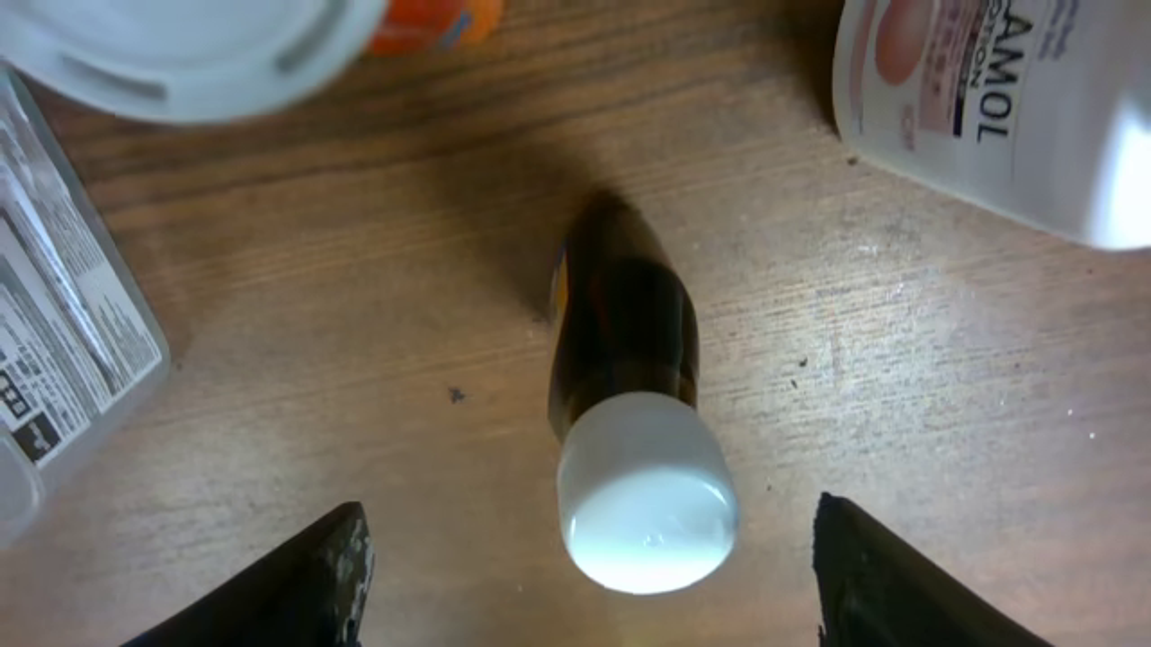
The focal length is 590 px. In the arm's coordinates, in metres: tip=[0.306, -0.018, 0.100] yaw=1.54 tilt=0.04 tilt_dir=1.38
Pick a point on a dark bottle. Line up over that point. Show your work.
Dark bottle: pixel (626, 342)
Going straight down, the gripper lands at: (569, 535)
Error right in the image ≈ 0.012 m
Error up in the image ≈ 0.019 m
Image right, in the arm's axes = (cos(yaw), sin(yaw)) = (cos(1.54), sin(1.54)) = (0.031, 1.000)
Image up, in the arm's axes = (-sin(yaw), cos(yaw)) = (-1.000, 0.031)
Move = error right × image right + error up × image up = 0.012 × (0.031, 1.000) + 0.019 × (-1.000, 0.031) = (-0.019, 0.013) m
Target = tip + move = (0.306, -0.018) + (-0.019, 0.013) = (0.287, -0.005) m
Distance to move = √((-0.019)² + 0.013²) = 0.023 m
Lined up before moving (within 0.02 m)? 0.023 ≥ 0.02, so no
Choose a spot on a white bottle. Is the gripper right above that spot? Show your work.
White bottle: pixel (1008, 108)
Going straight down, the gripper lands at: (569, 535)
Error right in the image ≈ 0.078 m
Error up in the image ≈ 0.063 m
Image right, in the arm's axes = (cos(yaw), sin(yaw)) = (cos(1.54), sin(1.54)) = (0.031, 1.000)
Image up, in the arm's axes = (-sin(yaw), cos(yaw)) = (-1.000, 0.031)
Move = error right × image right + error up × image up = 0.078 × (0.031, 1.000) + 0.063 × (-1.000, 0.031) = (-0.061, 0.080) m
Target = tip + move = (0.306, -0.018) + (-0.061, 0.080) = (0.245, 0.062) m
Distance to move = √((-0.061)² + 0.080²) = 0.101 m
Lined up (within 0.02 m)? 0.101 ≥ 0.02, so no
